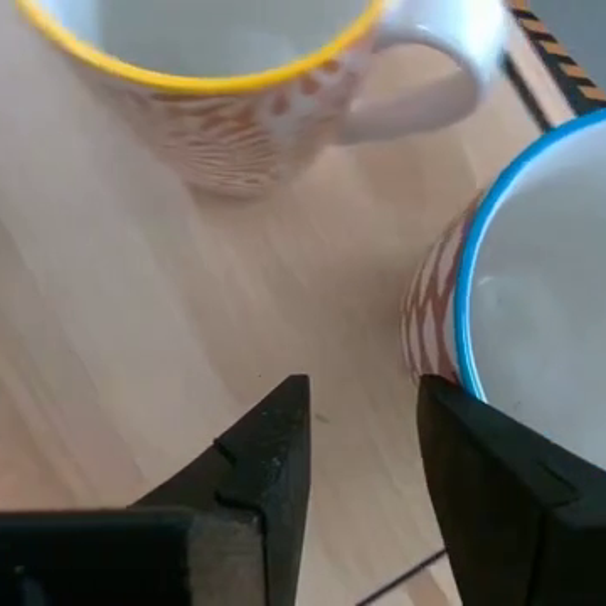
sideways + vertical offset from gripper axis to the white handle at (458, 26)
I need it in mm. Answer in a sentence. The alignment correction needed for the white handle at (458, 26) in the gripper's own frame is 17 millimetres to the right and 71 millimetres up.
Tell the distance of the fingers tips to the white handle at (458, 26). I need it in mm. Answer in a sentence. From the end effector fingertips to the white handle at (458, 26) it is 79 millimetres.
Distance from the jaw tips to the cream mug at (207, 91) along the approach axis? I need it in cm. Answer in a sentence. The gripper's remaining advance to be level with the cream mug at (207, 91) is 1.2 centimetres.
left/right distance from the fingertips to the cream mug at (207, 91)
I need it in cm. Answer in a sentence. I need to move sideways to line up with the cream mug at (207, 91), and the move is 3.2 centimetres to the left.
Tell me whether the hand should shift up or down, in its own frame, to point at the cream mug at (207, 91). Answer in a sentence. In the gripper's own frame, the vertical direction toward the cream mug at (207, 91) is up.
